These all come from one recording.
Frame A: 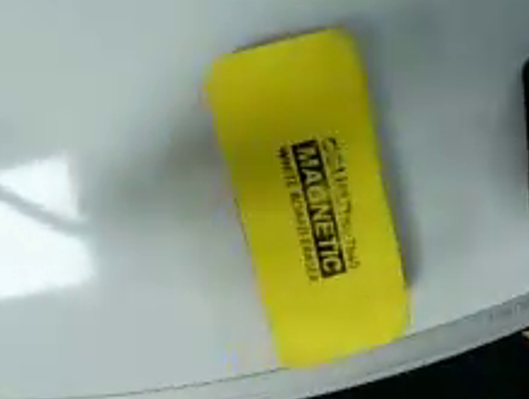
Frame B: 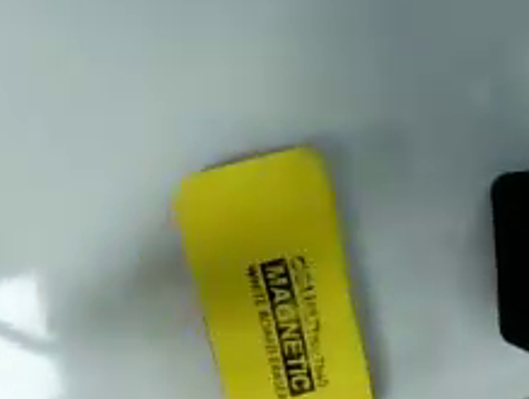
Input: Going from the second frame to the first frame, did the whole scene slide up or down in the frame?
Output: up
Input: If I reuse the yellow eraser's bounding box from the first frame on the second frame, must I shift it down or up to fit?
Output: down
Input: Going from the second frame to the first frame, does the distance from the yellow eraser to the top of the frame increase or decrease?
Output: decrease
